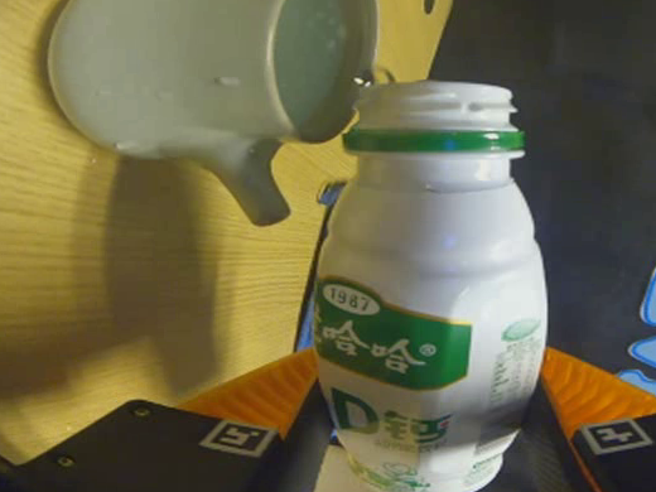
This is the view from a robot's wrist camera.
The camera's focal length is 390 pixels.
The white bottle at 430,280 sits 3.0 in from the camera.
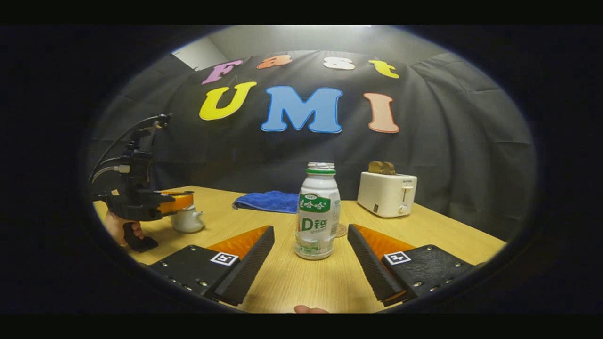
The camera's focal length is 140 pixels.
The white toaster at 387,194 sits 14.3 in from the camera.
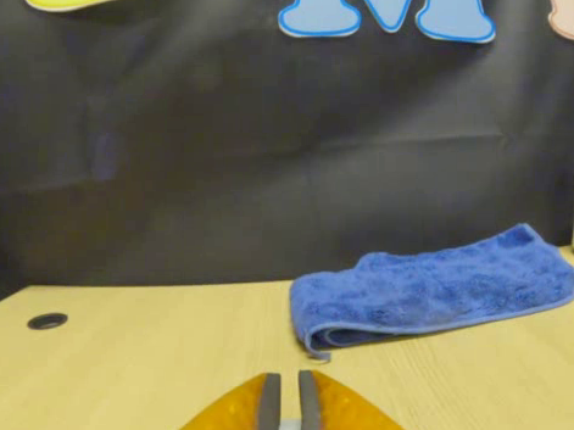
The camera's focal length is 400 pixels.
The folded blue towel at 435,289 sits 15.3 in from the camera.
